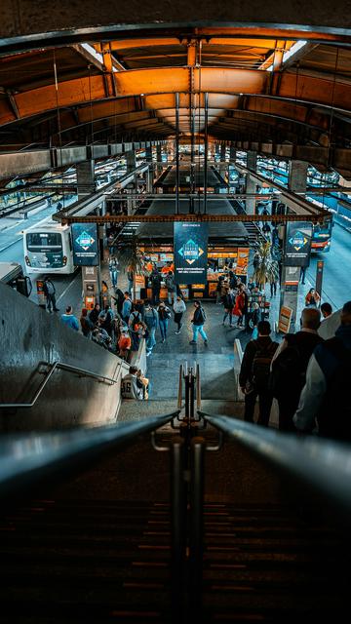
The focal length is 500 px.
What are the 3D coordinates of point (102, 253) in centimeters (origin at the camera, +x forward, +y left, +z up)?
(2017, 296, 236)

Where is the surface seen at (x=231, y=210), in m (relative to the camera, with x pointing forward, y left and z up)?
(17.42, -1.97, 3.59)

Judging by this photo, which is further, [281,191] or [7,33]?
[281,191]

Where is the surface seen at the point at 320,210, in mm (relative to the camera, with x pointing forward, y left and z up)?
(9375, -2742, 1929)

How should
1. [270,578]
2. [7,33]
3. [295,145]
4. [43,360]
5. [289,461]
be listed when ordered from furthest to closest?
1. [295,145]
2. [43,360]
3. [7,33]
4. [270,578]
5. [289,461]

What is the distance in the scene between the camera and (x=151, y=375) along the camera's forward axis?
12.8 metres

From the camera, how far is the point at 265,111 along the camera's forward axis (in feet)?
33.3

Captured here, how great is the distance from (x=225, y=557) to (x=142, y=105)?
10.1 m

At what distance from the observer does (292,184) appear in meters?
15.5

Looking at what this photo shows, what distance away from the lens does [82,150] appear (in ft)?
35.9

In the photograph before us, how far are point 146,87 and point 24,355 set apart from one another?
213 inches

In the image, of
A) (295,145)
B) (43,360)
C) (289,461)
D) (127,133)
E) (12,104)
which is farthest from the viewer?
(127,133)

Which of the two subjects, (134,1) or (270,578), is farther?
(134,1)

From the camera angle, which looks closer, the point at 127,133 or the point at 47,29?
the point at 47,29

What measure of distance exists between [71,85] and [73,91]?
11 centimetres

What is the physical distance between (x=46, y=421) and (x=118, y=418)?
10.6 feet

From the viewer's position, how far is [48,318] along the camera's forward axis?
4.83m

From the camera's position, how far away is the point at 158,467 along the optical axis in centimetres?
447

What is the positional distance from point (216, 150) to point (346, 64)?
1671 inches

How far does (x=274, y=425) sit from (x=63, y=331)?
110 inches

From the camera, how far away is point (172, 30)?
12.4 feet

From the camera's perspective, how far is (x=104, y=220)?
9969 mm

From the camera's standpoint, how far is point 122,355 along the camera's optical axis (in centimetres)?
1147
